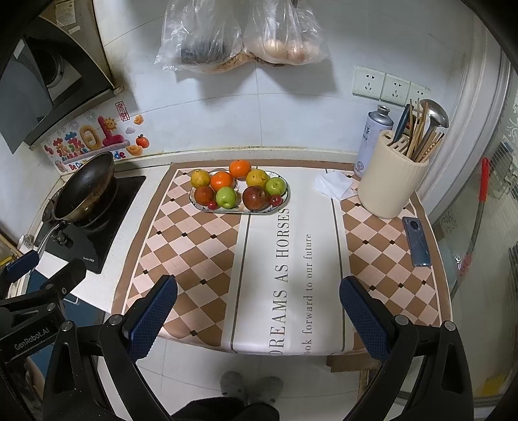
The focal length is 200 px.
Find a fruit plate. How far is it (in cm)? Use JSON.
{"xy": [238, 209], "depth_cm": 53.5}
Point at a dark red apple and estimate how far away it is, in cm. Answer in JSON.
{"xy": [256, 198], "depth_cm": 48.4}
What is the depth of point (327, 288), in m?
0.403
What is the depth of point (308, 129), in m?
0.564
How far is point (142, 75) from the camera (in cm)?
41.2
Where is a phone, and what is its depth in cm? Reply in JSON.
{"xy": [420, 253], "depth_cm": 40.8}
